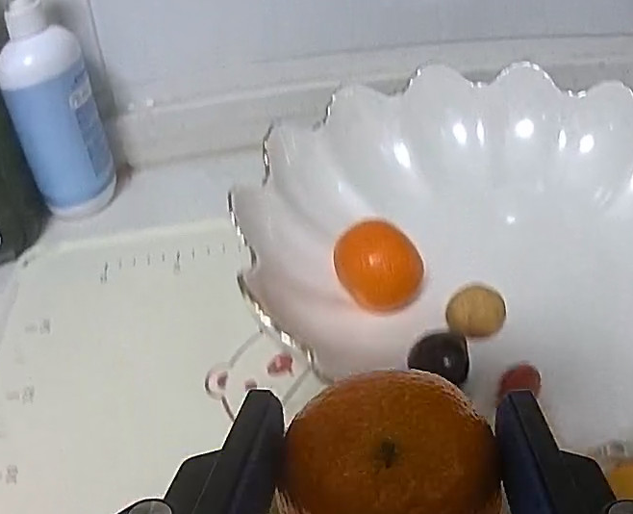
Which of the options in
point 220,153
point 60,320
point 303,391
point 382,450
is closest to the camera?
point 382,450

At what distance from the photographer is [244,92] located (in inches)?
16.85

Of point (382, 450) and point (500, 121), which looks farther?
point (500, 121)

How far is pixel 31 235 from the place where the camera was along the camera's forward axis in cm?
38.4

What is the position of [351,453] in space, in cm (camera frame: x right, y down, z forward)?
(0.6, 3.5, 10.2)

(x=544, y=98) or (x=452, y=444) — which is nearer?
(x=452, y=444)

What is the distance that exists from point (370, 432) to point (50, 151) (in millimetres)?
335

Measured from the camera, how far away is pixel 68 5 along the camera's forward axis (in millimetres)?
369

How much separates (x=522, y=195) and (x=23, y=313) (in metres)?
0.32

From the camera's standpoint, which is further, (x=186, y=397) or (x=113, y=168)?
(x=113, y=168)

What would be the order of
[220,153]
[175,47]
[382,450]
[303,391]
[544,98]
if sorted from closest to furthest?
1. [382,450]
2. [303,391]
3. [544,98]
4. [175,47]
5. [220,153]

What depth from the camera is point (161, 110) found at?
16.70 inches

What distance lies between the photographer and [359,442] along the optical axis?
4.06 inches

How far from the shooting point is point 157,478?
9.83 inches

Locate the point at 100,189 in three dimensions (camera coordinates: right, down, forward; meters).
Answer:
(-0.153, -0.047, 0.397)

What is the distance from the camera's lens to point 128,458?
0.26 m

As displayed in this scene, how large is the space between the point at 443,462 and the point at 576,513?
3.0cm

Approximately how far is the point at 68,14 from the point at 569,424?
40.5 centimetres

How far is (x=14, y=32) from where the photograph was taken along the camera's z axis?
31.9cm

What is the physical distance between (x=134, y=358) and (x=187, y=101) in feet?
0.69

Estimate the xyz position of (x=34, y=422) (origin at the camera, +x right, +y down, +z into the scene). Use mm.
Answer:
(-150, 85, 277)

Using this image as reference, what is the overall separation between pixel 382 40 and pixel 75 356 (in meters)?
0.30

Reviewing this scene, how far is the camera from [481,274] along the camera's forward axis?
1.036ft
